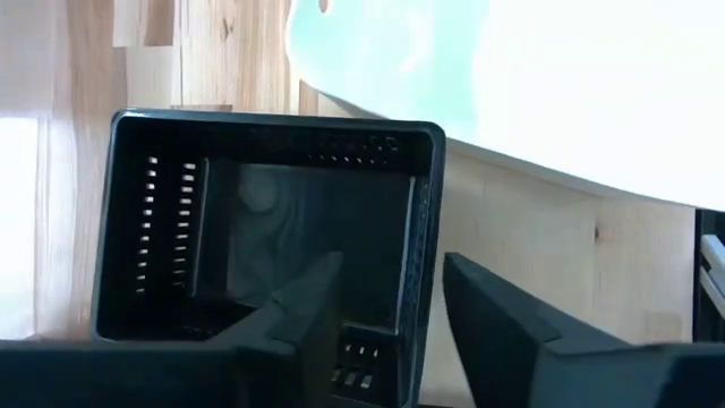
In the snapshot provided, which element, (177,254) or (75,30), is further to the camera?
(75,30)

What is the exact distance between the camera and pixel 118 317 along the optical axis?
0.575 feet

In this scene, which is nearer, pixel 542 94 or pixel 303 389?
pixel 303 389

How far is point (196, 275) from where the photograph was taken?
221 mm

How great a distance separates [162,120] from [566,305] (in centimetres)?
24.3

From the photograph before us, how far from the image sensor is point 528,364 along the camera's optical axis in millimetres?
61

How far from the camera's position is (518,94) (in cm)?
22.4

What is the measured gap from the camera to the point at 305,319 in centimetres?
6.7

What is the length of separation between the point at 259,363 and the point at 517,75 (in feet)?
0.76

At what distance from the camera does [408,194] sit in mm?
213

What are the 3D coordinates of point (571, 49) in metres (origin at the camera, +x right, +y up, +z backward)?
(0.126, 0.097, -0.222)

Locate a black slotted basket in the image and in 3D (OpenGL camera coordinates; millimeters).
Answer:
(261, 227), at (-62, -11, -219)

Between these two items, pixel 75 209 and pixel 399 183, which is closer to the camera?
pixel 399 183

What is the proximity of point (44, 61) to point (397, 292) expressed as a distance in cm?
28.5

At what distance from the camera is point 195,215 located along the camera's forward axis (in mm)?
220

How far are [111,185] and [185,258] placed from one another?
0.207 feet

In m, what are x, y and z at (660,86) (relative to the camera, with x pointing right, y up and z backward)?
(0.177, 0.073, -0.218)

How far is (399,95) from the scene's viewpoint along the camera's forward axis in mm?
228
